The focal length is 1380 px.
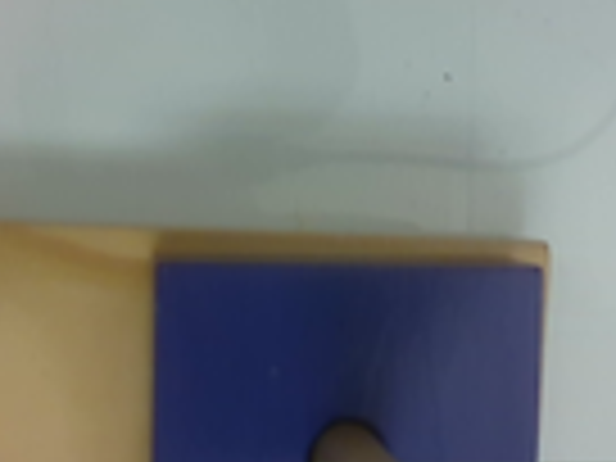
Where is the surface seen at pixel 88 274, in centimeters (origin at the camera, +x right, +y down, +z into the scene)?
(-4.6, 0.9, 28.9)

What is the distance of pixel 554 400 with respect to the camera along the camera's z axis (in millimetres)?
325

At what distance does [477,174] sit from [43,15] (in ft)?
0.343

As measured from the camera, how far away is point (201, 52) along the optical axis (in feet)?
1.017

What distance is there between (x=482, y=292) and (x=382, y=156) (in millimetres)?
48

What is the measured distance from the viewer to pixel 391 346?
0.925 ft

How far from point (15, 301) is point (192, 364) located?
0.041 meters

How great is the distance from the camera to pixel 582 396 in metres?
0.326

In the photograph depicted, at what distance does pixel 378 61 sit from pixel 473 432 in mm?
87

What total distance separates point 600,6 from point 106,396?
0.143 meters

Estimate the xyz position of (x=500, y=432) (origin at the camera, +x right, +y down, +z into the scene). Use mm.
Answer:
(39, 41, 286)

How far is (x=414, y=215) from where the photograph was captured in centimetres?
31.9

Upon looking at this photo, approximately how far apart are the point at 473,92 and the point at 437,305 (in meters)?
0.060

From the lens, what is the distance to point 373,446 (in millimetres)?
267

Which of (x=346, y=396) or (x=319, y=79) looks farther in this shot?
(x=319, y=79)

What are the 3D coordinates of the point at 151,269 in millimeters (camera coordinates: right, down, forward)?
(-33, 8, 291)

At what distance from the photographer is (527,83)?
0.320m

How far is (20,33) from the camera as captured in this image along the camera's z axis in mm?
305

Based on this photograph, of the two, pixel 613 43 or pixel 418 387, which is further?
pixel 613 43

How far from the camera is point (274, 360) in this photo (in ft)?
0.915
